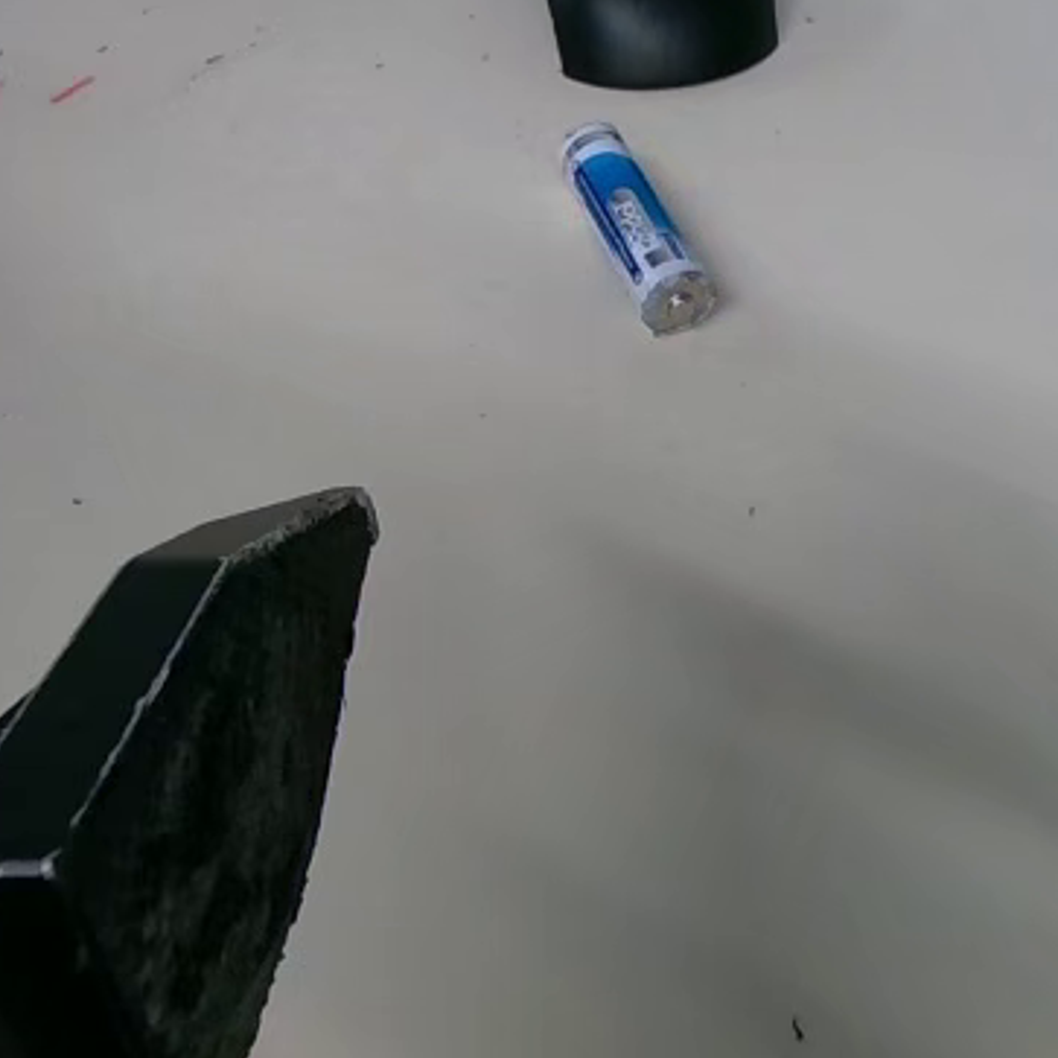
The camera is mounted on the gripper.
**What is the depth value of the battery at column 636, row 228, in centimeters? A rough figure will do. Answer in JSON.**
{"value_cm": 21}

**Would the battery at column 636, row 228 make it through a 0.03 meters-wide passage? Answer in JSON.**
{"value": true}

